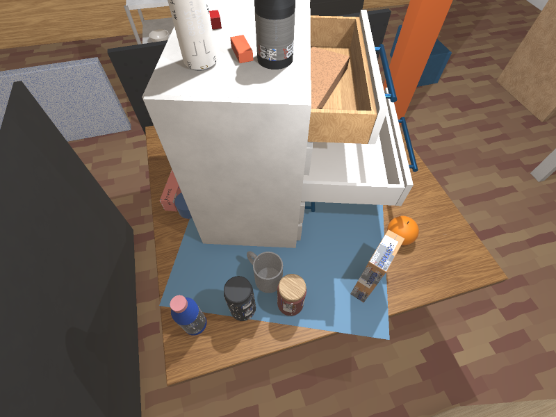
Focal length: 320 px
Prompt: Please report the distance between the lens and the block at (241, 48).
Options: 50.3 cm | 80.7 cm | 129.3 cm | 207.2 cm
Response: 50.3 cm

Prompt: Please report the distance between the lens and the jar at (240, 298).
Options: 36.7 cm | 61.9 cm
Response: 61.9 cm

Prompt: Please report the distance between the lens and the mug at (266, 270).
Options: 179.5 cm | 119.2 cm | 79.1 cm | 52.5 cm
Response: 79.1 cm

